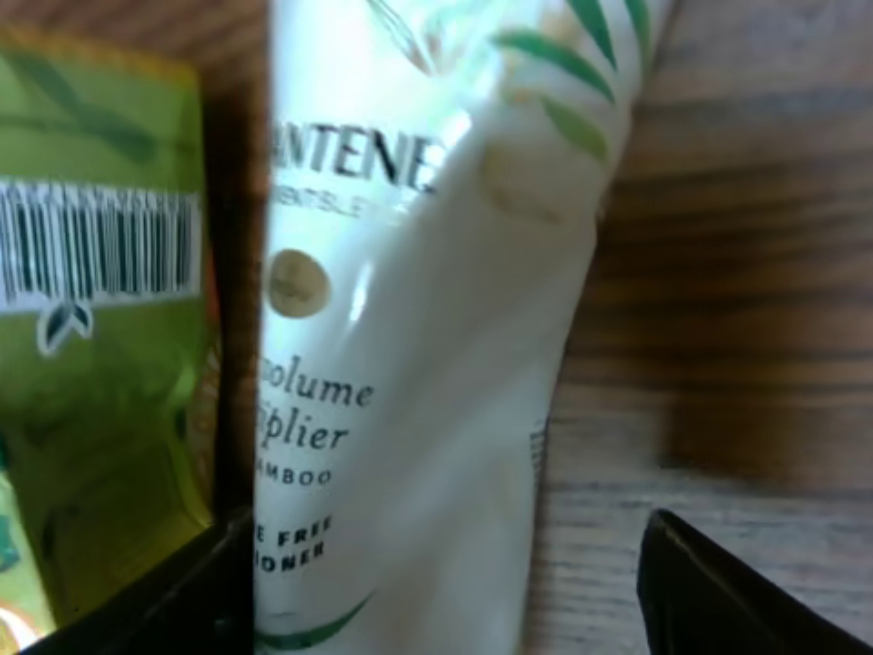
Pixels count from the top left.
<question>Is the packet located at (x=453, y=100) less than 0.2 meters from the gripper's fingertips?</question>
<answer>Yes.</answer>
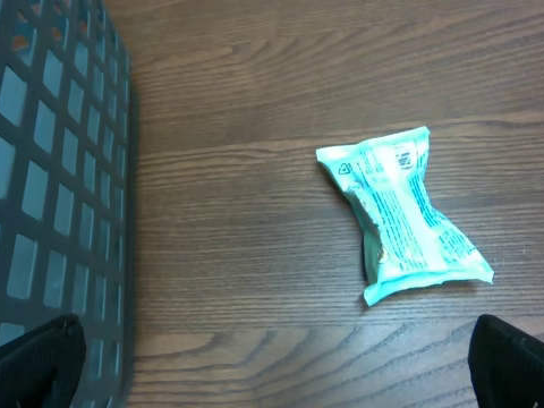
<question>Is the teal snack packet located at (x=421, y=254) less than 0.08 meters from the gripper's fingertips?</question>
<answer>No.</answer>
